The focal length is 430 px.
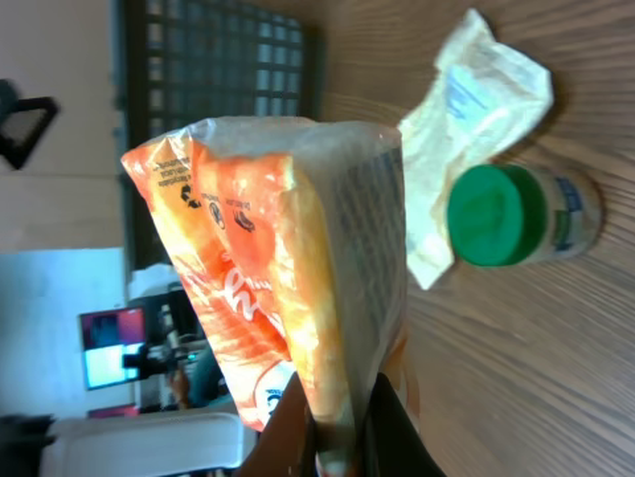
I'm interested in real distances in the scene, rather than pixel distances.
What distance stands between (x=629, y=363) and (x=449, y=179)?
0.618 ft

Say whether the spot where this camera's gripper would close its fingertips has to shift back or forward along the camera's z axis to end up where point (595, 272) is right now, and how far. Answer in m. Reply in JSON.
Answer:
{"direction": "forward", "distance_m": 0.186}

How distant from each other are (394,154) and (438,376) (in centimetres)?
40.4

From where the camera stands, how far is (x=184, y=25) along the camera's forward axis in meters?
0.53

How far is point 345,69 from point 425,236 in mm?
291

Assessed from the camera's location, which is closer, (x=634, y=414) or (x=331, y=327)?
(x=331, y=327)

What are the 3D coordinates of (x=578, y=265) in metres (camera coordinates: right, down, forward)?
(0.187, 0.020, 0.292)

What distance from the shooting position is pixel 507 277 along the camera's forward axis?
351 mm

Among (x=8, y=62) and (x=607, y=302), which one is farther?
(x=8, y=62)

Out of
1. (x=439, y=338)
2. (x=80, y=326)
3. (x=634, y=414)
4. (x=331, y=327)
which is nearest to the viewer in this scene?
(x=331, y=327)

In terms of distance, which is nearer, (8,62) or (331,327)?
(331,327)

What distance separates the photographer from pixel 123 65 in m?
0.51

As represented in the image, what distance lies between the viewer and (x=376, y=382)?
0.08m

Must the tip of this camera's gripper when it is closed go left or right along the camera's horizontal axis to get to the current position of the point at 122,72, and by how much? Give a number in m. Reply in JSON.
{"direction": "left", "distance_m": 0.231}

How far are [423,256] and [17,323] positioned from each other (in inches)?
173.24

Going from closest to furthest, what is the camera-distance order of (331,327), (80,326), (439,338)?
1. (331,327)
2. (439,338)
3. (80,326)

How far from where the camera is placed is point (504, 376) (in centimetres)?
36.0

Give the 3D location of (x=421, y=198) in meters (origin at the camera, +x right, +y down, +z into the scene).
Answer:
(0.101, -0.039, 0.408)

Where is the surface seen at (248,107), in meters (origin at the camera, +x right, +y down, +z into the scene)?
(-0.095, -0.182, 0.608)

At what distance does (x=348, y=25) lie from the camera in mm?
573

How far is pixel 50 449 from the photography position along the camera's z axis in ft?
1.33

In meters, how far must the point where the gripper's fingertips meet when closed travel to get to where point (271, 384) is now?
0.03

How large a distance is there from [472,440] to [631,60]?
0.28 meters

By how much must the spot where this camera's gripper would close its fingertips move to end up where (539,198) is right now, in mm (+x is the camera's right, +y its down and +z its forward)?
(124, -58, 150)

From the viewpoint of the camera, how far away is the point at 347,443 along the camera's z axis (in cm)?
7.5

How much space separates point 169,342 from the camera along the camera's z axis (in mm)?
2699

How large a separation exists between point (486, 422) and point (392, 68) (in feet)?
1.57
